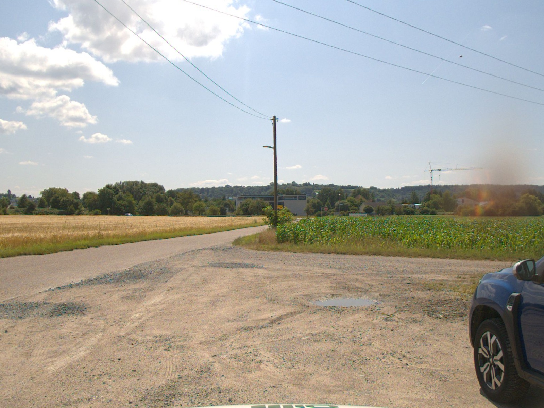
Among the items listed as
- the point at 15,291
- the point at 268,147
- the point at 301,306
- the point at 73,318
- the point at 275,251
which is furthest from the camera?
the point at 268,147

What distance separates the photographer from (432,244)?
19.9m

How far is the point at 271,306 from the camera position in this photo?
30.1ft

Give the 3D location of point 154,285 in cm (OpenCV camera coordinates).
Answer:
(-246, 162, 1145)

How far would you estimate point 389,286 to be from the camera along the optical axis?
11.6 meters

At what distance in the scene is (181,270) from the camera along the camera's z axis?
14.0 meters

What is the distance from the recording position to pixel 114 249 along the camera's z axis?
21462mm

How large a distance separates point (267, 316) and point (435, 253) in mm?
10883

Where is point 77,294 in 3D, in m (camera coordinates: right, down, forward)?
(-3.57, 1.59, 10.02)

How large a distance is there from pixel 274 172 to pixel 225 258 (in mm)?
23011

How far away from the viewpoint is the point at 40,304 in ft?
29.6

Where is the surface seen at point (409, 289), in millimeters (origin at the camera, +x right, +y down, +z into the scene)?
(2816, 1666, 11273)

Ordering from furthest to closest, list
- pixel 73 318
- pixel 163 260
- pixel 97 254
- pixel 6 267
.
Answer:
pixel 97 254, pixel 163 260, pixel 6 267, pixel 73 318

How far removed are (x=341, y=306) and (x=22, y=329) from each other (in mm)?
4901

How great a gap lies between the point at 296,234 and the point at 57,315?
18.6 m

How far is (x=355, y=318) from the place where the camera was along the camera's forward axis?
827cm

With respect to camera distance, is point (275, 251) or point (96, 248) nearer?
point (275, 251)

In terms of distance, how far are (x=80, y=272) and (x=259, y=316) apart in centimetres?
704

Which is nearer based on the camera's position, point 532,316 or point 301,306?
point 532,316

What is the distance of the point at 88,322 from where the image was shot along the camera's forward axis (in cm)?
776

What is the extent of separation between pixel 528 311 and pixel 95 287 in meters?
8.67

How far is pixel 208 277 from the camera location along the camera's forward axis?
508 inches

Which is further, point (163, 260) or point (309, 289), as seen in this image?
point (163, 260)
